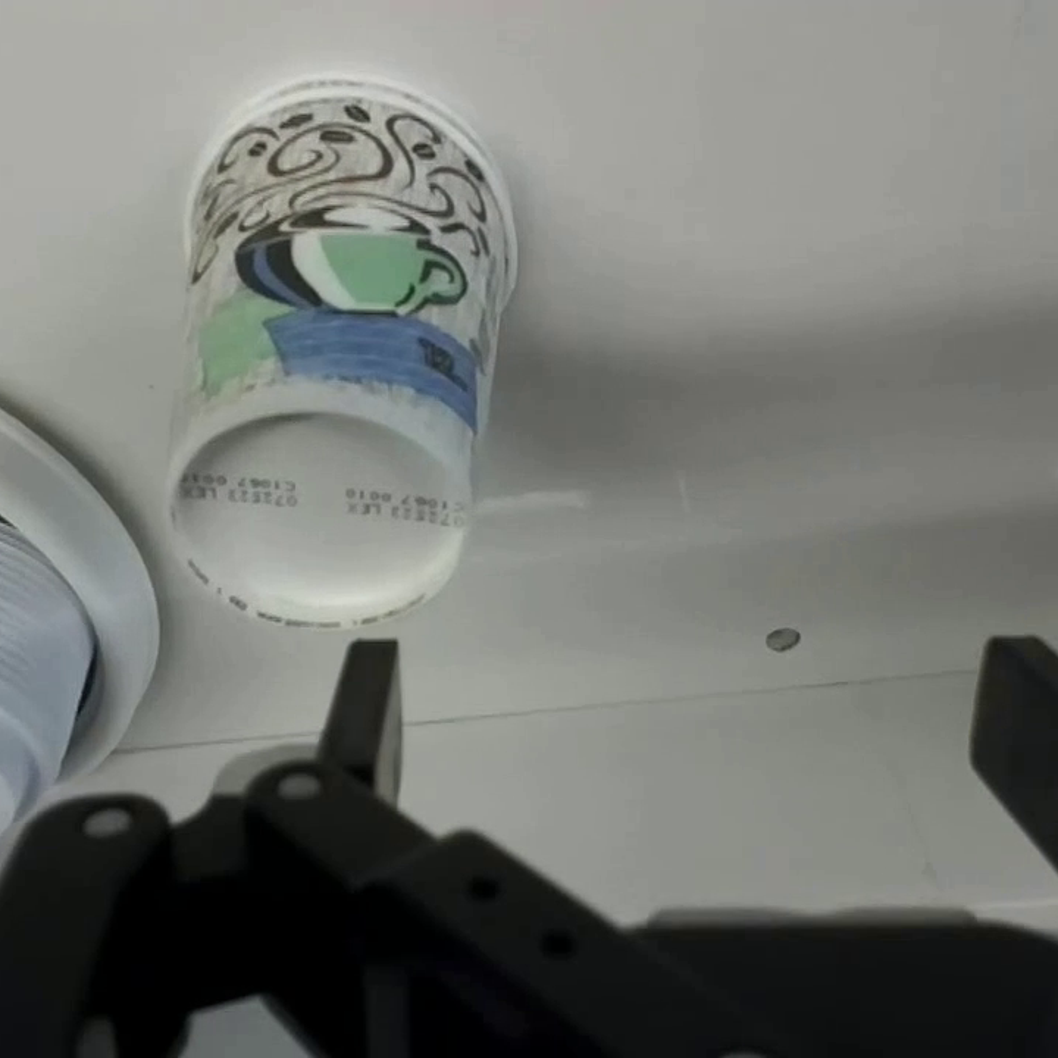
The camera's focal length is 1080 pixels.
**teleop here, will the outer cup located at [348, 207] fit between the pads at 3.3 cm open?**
No

